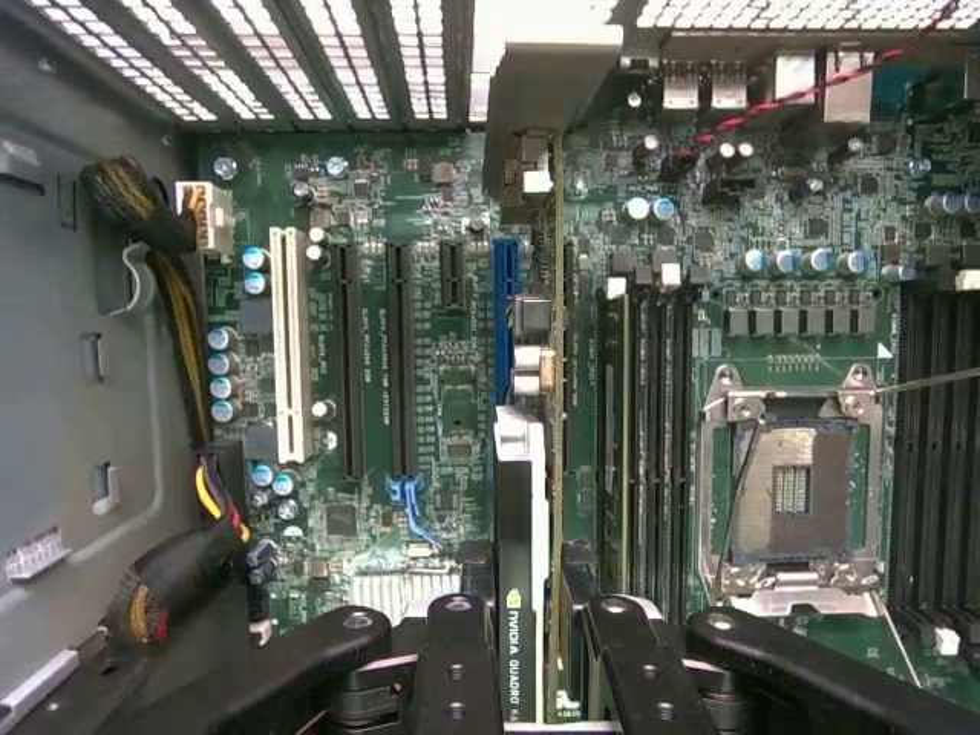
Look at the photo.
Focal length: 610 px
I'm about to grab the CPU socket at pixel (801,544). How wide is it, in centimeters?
Roughly 7.8 cm
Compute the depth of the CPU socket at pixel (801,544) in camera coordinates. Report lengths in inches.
Roughly 9.7 in
